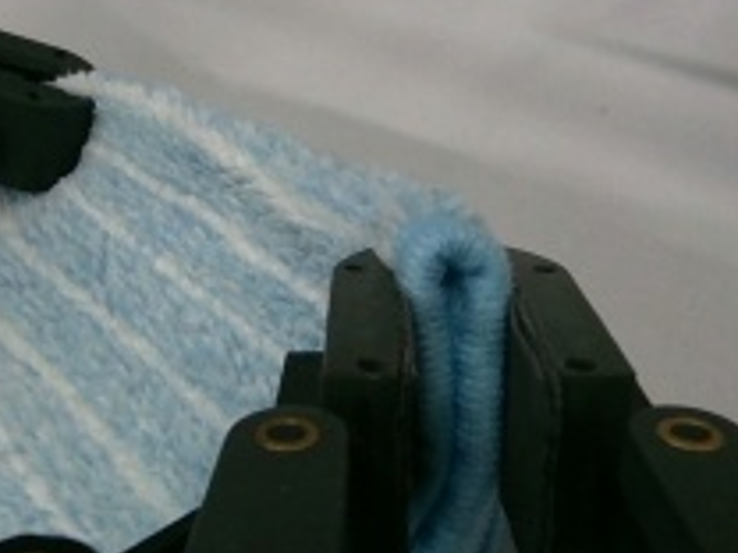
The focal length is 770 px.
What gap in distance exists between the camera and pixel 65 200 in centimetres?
16.9

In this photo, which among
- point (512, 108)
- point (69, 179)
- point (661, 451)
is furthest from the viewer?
point (69, 179)

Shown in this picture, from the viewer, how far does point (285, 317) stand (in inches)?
4.80

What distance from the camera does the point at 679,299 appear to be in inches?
4.63

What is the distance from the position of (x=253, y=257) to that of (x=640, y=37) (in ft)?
0.269

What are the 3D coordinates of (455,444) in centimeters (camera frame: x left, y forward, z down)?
(-1.0, 9.1, 2.0)

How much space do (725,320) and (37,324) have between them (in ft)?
0.426

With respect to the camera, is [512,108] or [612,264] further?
[512,108]

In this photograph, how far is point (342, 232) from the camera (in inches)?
4.77

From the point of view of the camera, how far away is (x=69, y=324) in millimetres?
153

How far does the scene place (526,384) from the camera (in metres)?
0.080

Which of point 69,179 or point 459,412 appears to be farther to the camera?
point 69,179

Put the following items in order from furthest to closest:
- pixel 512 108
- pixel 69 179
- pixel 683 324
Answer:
pixel 69 179 → pixel 512 108 → pixel 683 324

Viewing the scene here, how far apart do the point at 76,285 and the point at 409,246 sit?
0.091 meters

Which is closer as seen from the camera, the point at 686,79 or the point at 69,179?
the point at 686,79

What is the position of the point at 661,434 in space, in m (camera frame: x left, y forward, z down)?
(-0.025, 0.067, 0.014)

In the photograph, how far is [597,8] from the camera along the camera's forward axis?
14.9 centimetres

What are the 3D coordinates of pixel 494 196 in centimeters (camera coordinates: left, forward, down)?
(-2.3, 14.0, -1.5)

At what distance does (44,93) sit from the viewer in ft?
0.530

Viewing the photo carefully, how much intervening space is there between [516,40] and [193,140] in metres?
0.070

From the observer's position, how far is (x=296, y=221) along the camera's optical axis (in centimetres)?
13.0

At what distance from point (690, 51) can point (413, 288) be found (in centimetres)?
8.0
